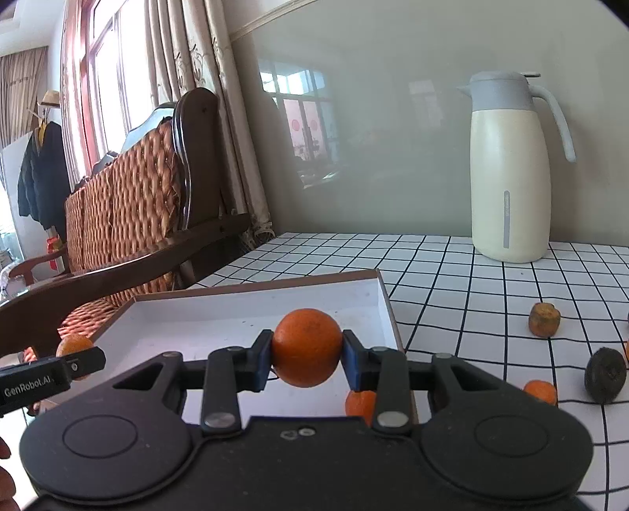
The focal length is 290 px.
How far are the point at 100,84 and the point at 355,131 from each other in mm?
1821

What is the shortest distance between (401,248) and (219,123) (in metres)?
0.518

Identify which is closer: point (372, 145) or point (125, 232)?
point (372, 145)

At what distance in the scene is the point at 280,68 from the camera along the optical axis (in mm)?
555

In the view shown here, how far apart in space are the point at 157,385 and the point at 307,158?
61.9 centimetres

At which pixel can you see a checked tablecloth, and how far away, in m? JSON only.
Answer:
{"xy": [471, 283], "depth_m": 0.326}

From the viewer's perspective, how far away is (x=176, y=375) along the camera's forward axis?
7.6cm

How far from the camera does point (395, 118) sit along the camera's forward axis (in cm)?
48.2

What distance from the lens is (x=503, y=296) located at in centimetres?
28.4

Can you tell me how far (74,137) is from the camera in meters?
1.264

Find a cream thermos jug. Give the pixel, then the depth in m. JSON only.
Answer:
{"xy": [511, 168], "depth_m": 0.301}

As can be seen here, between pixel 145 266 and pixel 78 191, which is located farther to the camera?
pixel 78 191

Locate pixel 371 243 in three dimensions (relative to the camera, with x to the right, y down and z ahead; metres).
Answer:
(0.113, -0.045, 0.525)

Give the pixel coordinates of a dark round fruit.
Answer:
[605, 375]

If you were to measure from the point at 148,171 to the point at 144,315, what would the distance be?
46.5 cm

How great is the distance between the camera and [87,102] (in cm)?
130.1

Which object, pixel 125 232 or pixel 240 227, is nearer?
pixel 240 227

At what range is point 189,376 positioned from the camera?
8.4cm

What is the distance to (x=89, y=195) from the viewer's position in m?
1.025

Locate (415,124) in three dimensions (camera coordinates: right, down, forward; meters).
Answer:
(0.194, -0.263, 0.467)

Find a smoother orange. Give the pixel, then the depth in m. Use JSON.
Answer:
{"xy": [307, 346], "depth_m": 0.116}

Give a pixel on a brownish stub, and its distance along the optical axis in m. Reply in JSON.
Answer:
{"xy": [544, 319], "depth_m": 0.202}
